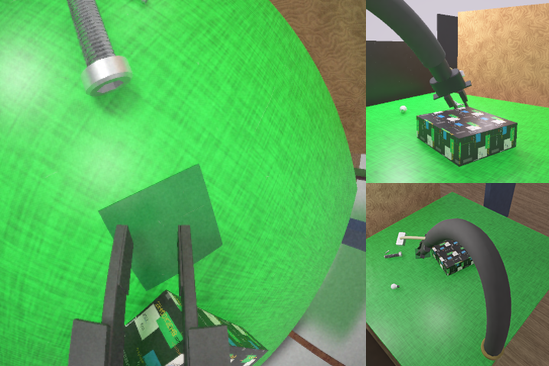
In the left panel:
In the pointing direction, the distance still to close between the jaws and the tile near x=161, y=222 is 23 mm.
The distance from the fingertips to the bolt near x=95, y=44 is 123 mm.
The lateral offset of the tile near x=161, y=222 from the gripper fingertips is 3 mm right.
